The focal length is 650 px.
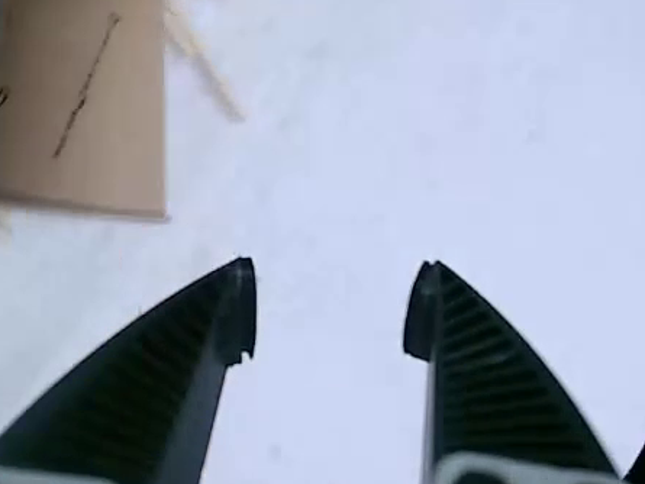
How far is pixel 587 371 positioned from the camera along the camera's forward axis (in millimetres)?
452

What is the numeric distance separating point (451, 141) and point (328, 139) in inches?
3.04

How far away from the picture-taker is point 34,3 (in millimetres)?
204

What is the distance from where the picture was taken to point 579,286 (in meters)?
0.431

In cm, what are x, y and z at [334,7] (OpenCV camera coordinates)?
(0.6, -11.2, 30.8)

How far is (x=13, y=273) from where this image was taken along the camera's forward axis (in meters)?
0.262

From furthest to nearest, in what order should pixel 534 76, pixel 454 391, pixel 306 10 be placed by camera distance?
pixel 534 76
pixel 306 10
pixel 454 391

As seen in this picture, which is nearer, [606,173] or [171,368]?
[171,368]

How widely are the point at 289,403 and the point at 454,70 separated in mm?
196

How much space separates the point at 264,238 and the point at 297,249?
0.065ft

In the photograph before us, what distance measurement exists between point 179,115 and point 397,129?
0.117 m

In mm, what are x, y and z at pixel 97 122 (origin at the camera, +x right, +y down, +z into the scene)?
(-71, -38, 203)

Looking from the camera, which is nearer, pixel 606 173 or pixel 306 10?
pixel 306 10

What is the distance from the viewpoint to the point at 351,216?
0.336m

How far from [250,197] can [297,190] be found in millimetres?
25

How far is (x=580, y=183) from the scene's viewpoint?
41.3 cm

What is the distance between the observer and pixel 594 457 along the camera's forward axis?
0.088 m

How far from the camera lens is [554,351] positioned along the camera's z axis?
1.416 ft

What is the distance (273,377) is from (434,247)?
11.4 centimetres

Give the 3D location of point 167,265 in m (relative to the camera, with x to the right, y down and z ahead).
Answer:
(-0.070, 0.011, 0.293)

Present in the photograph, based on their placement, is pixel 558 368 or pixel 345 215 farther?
pixel 558 368

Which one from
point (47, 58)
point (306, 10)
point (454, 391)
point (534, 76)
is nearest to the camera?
point (454, 391)

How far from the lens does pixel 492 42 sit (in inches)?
14.09
